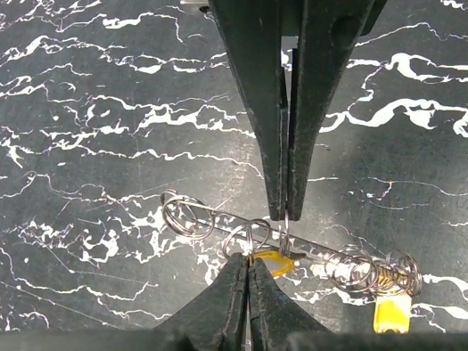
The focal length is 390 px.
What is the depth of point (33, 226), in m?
0.388
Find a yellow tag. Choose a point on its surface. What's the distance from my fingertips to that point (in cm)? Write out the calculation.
Where the fingertips would meet: at (247, 261), depth ~ 14.9 cm
Yellow tag: at (392, 305), depth ~ 25.3 cm
Forward = object depth - fingertip depth = 25.3 - 14.9 = 10.4 cm
Right of the fingertips ~ 9.4 cm
Down from the fingertips ~ 4.1 cm
Distance = sqrt(forward**2 + right**2 + down**2) = sqrt(10.4**2 + 9.4**2 + 4.1**2) = 14.6 cm
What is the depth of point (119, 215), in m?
0.354
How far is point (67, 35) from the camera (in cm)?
44.7
